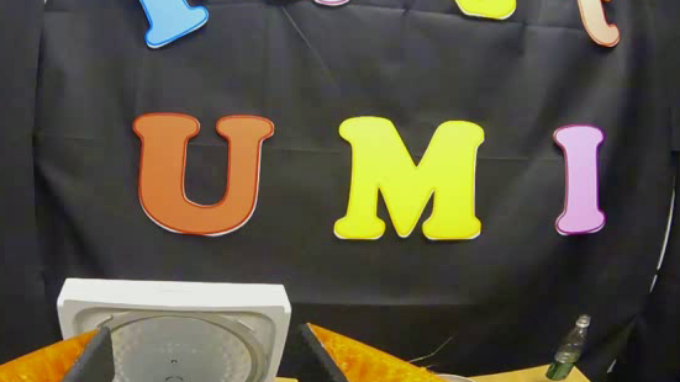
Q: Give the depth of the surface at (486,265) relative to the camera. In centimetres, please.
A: 87.7 centimetres
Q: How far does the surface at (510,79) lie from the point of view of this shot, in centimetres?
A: 86.6 centimetres
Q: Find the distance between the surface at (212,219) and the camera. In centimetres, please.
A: 83.6 centimetres
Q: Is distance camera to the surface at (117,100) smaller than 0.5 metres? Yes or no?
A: no
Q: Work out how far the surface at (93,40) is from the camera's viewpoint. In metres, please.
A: 0.764 metres
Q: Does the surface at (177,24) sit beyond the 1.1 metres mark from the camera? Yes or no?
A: no
